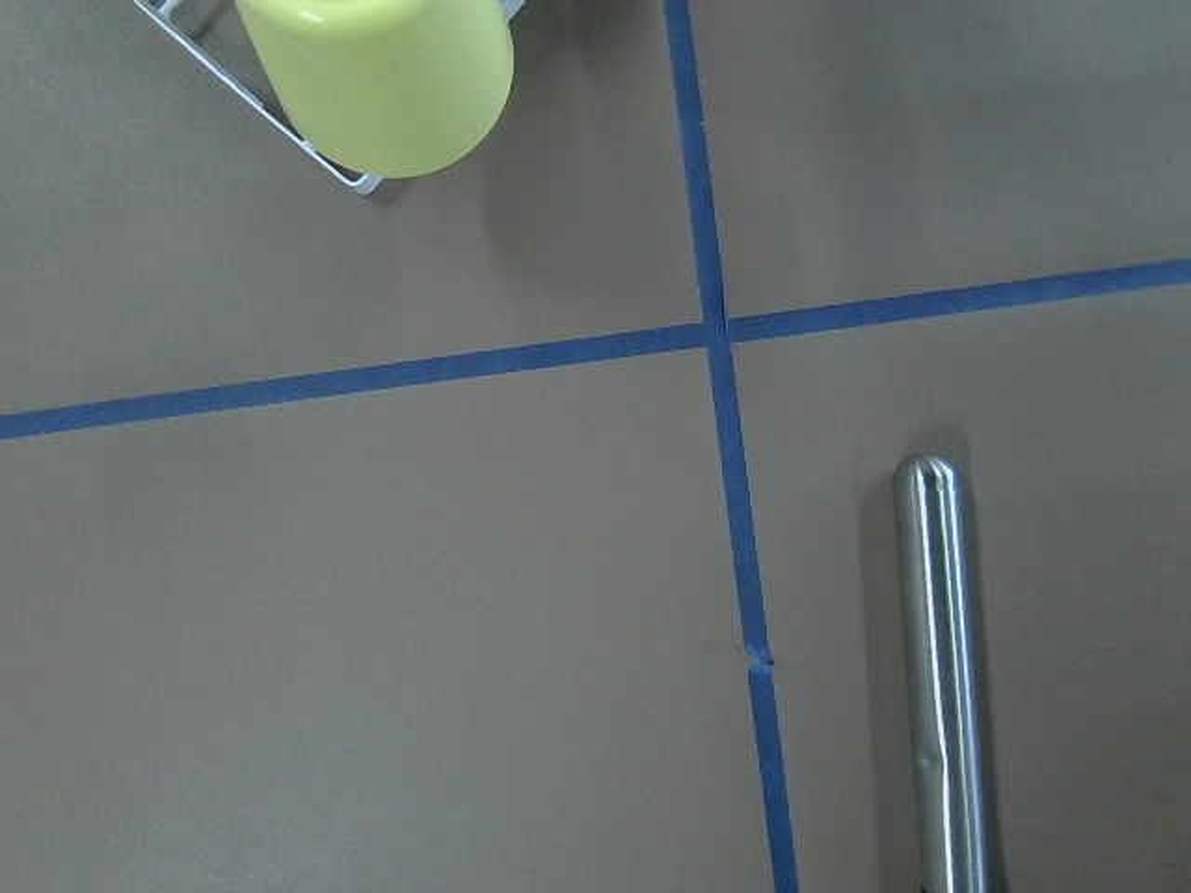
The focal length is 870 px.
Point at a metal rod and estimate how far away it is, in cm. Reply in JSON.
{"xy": [950, 782], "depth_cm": 34.0}
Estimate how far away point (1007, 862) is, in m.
0.356
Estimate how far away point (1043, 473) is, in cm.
34.9
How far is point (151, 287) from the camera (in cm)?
35.5
